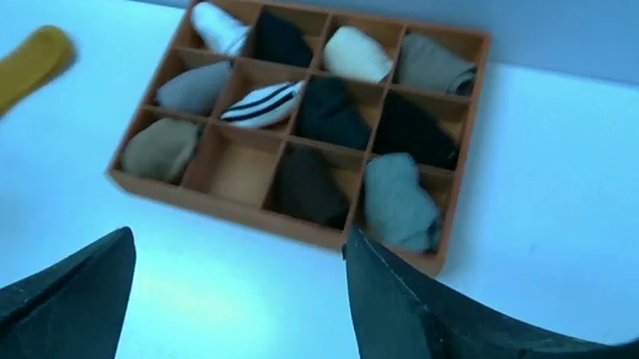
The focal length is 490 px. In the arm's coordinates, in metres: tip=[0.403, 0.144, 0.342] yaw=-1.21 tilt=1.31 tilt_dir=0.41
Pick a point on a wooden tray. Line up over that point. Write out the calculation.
Wooden tray: pixel (227, 178)
Spot straight below the gripper: (311, 349)
Gap right in the image: about -0.085 m
Gap up in the image: about 0.180 m
Image right, in the arm's axes = (cos(yaw), sin(yaw)) = (cos(-1.21), sin(-1.21)) = (0.353, -0.936)
Image up, in the arm's axes = (-sin(yaw), cos(yaw)) = (0.936, 0.353)
Move = gap right * image right + gap up * image up = -0.085 * (0.353, -0.936) + 0.180 * (0.936, 0.353) = (0.138, 0.143) m
Target = tip + move = (0.403, 0.144) + (0.138, 0.143) = (0.541, 0.287) m
Distance to move = sqrt(0.138^2 + 0.143^2) = 0.199 m
Lined up before the move (within 0.02 m)? 0.199 >= 0.02, so no
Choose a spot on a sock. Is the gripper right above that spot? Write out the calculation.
Sock: pixel (356, 55)
Spot straight below the gripper: (311, 349)
Gap right in the image: about 0.063 m
Gap up in the image: about 0.295 m
Image right, in the arm's axes = (cos(yaw), sin(yaw)) = (cos(-1.21), sin(-1.21)) = (0.353, -0.936)
Image up, in the arm's axes = (-sin(yaw), cos(yaw)) = (0.936, 0.353)
Move = gap right * image right + gap up * image up = 0.063 * (0.353, -0.936) + 0.295 * (0.936, 0.353) = (0.298, 0.045) m
Target = tip + move = (0.403, 0.144) + (0.298, 0.045) = (0.701, 0.189) m
Distance to move = sqrt(0.298^2 + 0.045^2) = 0.301 m
Lined up (within 0.02 m)? 0.301 >= 0.02, so no
